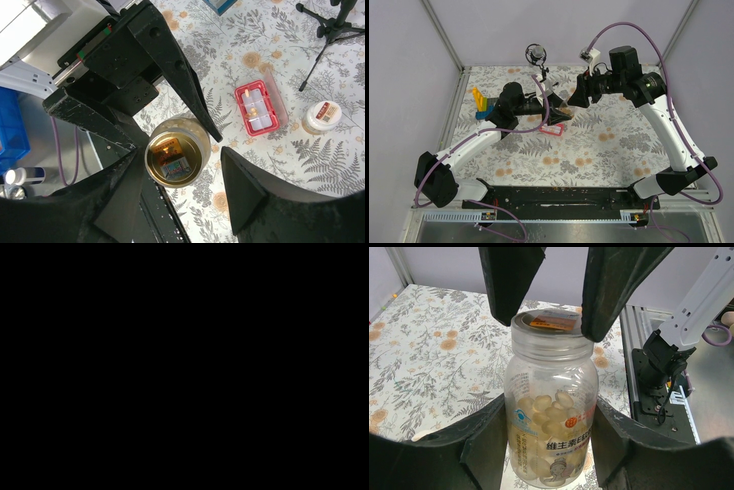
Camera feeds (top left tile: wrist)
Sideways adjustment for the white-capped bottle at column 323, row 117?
Maybe 220 millimetres right.

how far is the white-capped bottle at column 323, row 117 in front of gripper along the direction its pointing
Around 147 millimetres to go.

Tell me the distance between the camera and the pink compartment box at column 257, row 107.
Somewhere near 481 millimetres.

